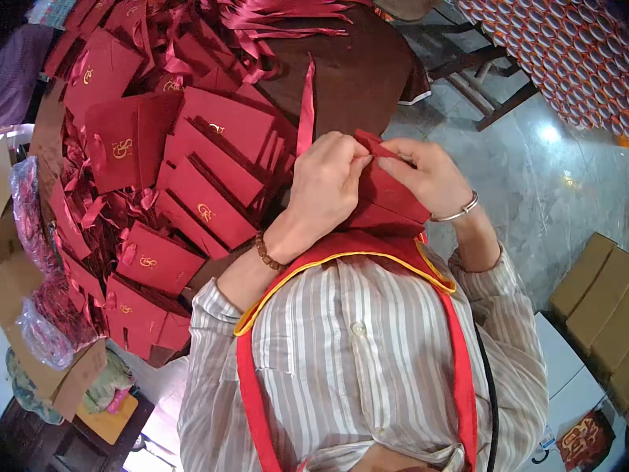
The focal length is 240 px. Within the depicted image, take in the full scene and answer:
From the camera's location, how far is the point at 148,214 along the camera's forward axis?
0.340 m

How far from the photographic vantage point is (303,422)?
130 millimetres

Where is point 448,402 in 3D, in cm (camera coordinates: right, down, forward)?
(9.8, 12.2, 12.6)

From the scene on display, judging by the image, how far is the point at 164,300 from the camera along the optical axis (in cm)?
39.2

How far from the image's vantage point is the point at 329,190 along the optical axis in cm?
20.5

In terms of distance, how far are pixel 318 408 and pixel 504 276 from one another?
0.255 m

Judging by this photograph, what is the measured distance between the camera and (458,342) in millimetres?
151

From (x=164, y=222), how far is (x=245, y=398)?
0.313 meters

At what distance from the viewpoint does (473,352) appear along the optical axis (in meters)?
0.152

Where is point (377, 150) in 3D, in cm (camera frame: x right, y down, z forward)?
(6.5, -9.0, 23.5)

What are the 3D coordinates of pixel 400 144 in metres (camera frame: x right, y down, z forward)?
(0.085, -0.092, 0.218)

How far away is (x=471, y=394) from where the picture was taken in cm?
12.0

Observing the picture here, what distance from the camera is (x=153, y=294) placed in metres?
0.387

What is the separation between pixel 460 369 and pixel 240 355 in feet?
0.589

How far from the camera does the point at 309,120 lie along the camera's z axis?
300 millimetres
